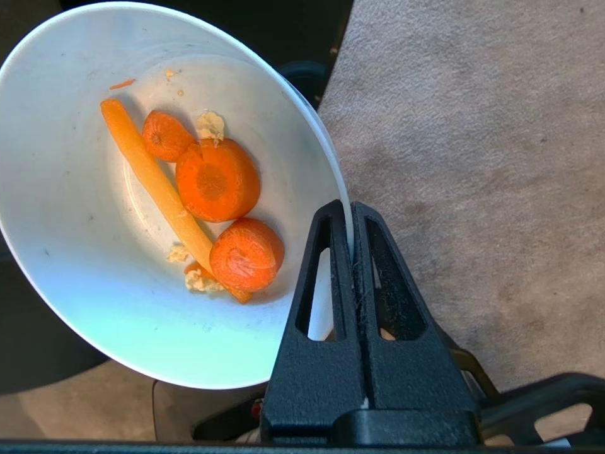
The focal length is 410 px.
More than 7 centimetres between the camera and the dish near (x=67, y=207)?
=> Yes
More than 20 centimetres between the camera and the scraps near (x=212, y=183)?
=> No
More than 6 centimetres between the camera and the point at (x=162, y=341)?
=> Yes
